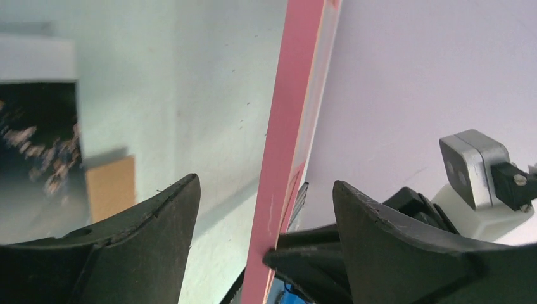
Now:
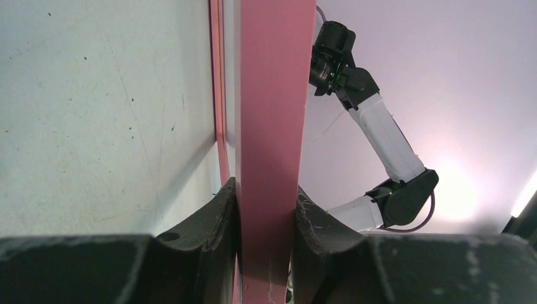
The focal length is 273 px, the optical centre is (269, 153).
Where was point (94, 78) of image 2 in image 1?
[233, 83]
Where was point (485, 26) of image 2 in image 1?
out of view
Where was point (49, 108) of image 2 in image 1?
[211, 92]
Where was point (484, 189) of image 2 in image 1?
out of view
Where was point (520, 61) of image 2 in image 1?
out of view
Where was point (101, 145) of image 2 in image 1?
[225, 123]
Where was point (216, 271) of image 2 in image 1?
on the gripper
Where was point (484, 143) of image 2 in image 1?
out of view
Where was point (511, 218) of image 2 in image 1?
out of view
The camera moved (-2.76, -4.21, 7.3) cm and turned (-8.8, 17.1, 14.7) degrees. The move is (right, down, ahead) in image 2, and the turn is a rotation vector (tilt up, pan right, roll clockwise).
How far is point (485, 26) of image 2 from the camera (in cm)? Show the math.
Same point in image 1: out of view, so can't triangulate
Depth by eye ≈ 62.8 cm
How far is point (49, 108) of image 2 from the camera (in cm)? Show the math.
Same point in image 1: (211, 92)
Lens distortion: small
Without the rotation = (211, 92) rotated by (8.8, -17.1, -14.7) degrees = (89, 67)
Disparity in y = 67 - 108 = -41 px
Pixels from centre = 67 - 153 = -86 px
Depth = (focal length * move down - pixels from centre * move ahead) / disparity = (273 * (-4.21) - (-86) * 7.3) / (-41) = (-1149.33 - (-627.8)) / (-41) = -521.53 / (-41) = 12.7 cm
